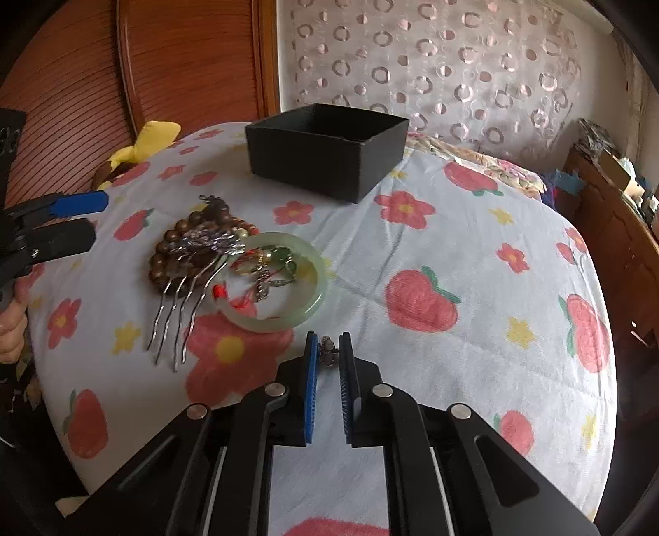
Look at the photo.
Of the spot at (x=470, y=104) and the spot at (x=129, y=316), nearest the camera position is the spot at (x=129, y=316).
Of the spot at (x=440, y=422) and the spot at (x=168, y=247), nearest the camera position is the spot at (x=440, y=422).
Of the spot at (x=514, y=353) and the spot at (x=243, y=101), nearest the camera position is the spot at (x=514, y=353).
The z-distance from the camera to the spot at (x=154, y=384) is 11 cm.
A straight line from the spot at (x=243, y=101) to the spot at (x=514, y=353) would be 135 cm long.
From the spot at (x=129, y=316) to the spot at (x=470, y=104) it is 211 cm.
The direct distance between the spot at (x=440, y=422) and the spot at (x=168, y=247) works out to 19 cm.
